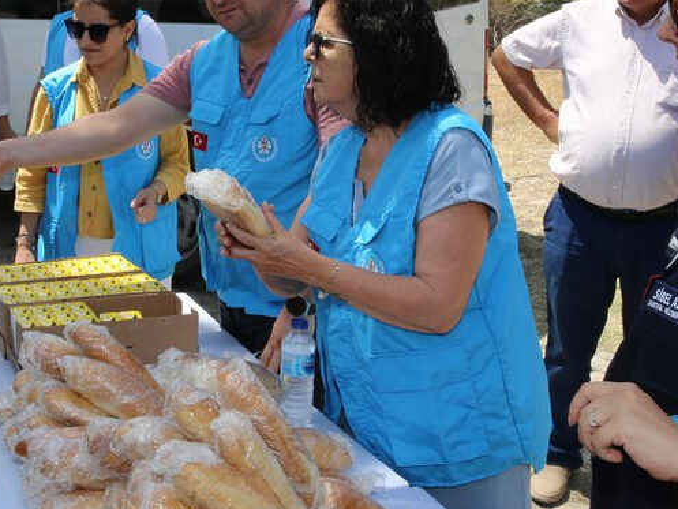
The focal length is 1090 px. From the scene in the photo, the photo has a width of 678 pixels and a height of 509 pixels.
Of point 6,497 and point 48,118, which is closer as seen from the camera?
point 6,497

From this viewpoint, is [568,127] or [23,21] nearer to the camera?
[568,127]

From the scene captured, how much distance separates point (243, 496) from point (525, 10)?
18.3 metres

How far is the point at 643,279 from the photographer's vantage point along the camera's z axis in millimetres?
4237

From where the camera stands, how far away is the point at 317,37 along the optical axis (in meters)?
2.48

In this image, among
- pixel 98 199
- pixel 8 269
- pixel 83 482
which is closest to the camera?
pixel 83 482

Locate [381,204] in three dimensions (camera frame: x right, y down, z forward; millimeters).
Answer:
(90, -113, 2432)

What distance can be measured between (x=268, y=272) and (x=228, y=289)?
862 mm

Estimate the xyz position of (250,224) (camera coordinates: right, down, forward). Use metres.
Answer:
(-0.20, -0.07, 2.39)

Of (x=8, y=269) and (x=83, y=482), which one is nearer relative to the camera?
(x=83, y=482)

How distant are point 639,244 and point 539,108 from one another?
37.4 inches

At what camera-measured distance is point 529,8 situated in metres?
19.3

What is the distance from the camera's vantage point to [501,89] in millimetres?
14757

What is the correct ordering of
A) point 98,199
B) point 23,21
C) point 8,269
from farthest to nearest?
point 23,21 > point 98,199 > point 8,269

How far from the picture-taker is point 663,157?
399cm

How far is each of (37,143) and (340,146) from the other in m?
1.33

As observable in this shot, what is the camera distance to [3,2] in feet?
23.4

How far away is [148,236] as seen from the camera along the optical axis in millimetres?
4080

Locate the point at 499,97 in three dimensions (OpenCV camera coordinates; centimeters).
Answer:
(210, -208, 1462)

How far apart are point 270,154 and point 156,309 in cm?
61

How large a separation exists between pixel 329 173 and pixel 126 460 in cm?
87

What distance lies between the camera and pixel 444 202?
2.32m

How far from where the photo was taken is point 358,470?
7.99ft
